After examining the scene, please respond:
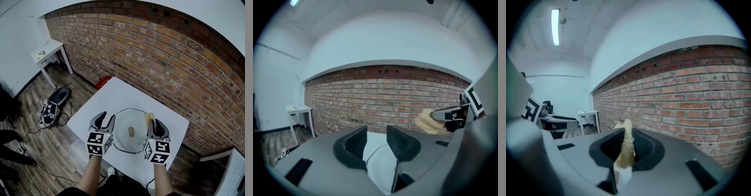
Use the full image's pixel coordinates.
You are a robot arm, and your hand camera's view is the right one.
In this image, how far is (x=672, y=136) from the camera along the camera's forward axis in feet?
1.139

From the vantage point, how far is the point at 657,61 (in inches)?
16.60

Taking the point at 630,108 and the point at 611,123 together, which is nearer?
the point at 630,108

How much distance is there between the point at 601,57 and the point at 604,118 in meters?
1.392

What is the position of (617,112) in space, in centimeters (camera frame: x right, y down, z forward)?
(-17.5, 19.3, 86.9)

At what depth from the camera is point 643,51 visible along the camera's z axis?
0.356 meters

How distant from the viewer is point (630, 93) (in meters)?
0.666

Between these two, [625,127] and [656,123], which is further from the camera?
[656,123]

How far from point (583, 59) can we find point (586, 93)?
1.566 m

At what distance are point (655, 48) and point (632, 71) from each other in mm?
352

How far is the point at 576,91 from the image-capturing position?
183.0 cm

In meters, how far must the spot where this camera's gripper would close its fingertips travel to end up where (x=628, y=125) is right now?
0.012

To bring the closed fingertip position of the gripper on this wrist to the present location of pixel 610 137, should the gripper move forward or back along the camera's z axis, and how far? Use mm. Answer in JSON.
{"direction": "back", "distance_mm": 38}

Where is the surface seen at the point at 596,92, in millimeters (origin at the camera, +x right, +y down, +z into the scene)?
(-1060, -214, 1747)

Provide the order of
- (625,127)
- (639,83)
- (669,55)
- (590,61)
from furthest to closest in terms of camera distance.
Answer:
(590,61), (639,83), (669,55), (625,127)

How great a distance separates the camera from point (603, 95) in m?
1.283

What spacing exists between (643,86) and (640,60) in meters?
0.240

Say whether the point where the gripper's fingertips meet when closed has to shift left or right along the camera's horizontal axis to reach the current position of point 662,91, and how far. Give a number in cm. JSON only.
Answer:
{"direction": "right", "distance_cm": 27.5}

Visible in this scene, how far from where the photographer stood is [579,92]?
1928 millimetres

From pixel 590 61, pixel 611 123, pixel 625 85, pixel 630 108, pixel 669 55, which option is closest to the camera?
pixel 669 55

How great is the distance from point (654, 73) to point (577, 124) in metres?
0.584

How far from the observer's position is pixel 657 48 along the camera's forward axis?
301mm

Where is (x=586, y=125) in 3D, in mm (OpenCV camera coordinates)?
(-1810, 1143, 2028)

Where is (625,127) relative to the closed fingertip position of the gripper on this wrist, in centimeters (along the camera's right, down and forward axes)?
(0.1, 0.5, 0.8)

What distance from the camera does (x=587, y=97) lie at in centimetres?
209.1

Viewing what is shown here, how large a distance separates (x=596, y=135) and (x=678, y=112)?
0.481m

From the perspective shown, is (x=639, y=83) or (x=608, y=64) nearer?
(x=639, y=83)
